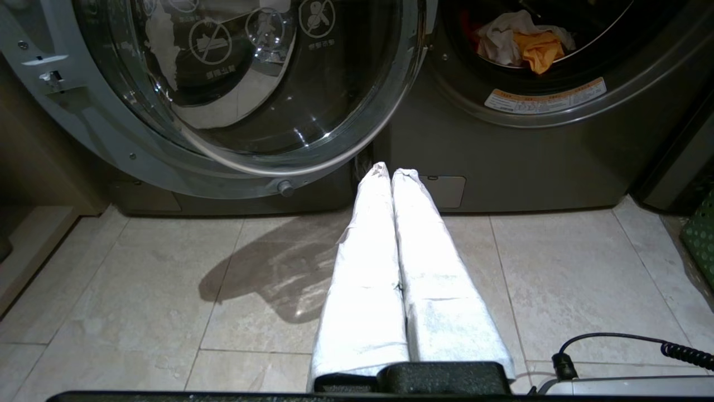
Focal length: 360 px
### Check whether the distance from the camera to the tiled floor @ [167, 268] is below 57 centimetres. Write 1 for yes and 0 for no.
0

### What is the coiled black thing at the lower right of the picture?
It is a coiled black cable.

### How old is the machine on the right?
Can't tell from the photo.

### Distance of the tiled floor @ [167, 268] relative to the point at [685, 353] in cm? Roughly is fine. Say it as you would aloud.
one hundred centimetres

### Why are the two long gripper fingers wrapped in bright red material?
The gripper fingers are actually covered in white material, not red.

### how much farther is the point at [511, 243] compared to the point at [685, 353]
(in cm) Roughly is fine. Say it as you would aloud.
forty-three centimetres

